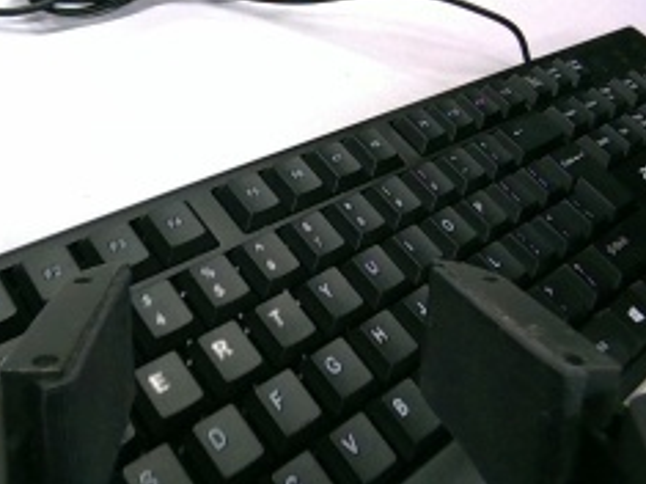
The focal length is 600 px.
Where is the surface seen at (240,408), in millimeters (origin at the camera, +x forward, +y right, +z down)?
(146, -21, 42)

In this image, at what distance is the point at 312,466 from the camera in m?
0.14

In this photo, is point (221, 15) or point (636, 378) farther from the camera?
point (221, 15)

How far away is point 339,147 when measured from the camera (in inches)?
8.46

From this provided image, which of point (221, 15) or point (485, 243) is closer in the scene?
point (485, 243)

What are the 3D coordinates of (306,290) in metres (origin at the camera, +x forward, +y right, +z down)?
(0.173, -0.005, 0.014)

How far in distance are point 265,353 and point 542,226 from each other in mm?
121

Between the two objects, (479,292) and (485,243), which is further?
(485,243)

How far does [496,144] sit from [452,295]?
0.16 m

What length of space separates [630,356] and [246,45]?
0.20m

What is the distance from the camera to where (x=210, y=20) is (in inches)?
11.05

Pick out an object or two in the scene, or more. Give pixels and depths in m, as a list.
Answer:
- black full-size plastic keyboard (366,276): 0.183 m

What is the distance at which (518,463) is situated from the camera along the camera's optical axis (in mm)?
84

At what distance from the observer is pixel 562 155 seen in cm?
25.9

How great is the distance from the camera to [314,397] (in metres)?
0.16

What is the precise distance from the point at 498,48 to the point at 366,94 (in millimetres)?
107

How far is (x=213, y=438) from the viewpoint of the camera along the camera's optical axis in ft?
0.45

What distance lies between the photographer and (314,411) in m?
0.15
